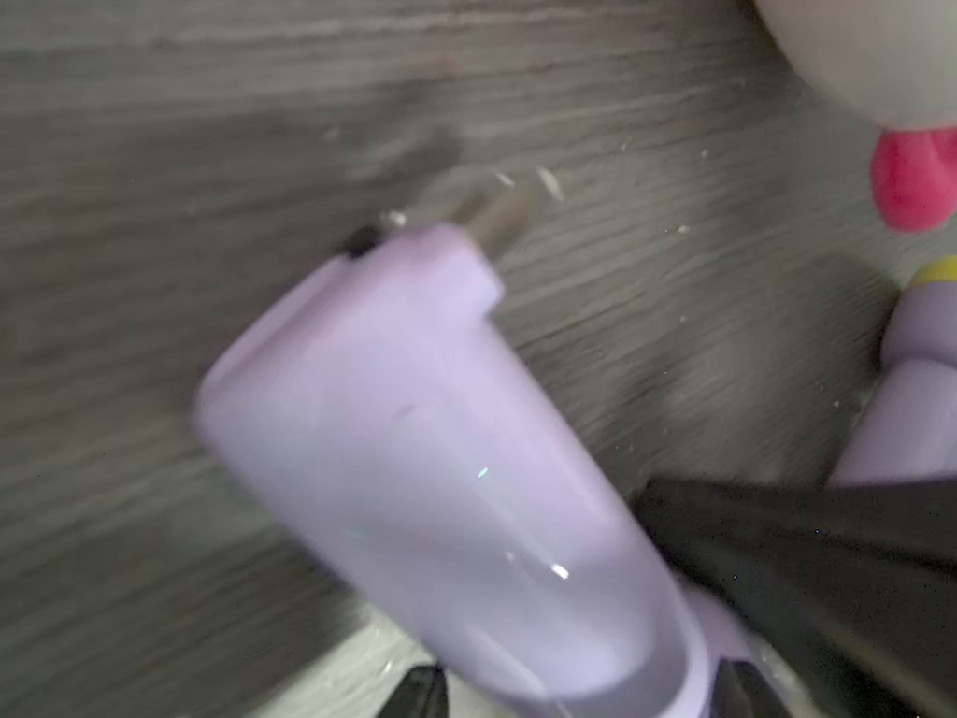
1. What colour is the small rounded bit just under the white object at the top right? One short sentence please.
The small rounded bit is bright pink.
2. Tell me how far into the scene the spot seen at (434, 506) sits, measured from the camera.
0.074 metres
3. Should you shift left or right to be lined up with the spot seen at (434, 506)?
left
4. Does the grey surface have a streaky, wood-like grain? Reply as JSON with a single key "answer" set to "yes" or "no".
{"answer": "yes"}
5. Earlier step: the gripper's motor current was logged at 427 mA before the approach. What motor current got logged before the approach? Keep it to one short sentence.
The logged motor current was 427 mA.
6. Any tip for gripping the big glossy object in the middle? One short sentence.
Close the jaws squarely around its body with a gentle but firm grip, since the shiny surface could slip.
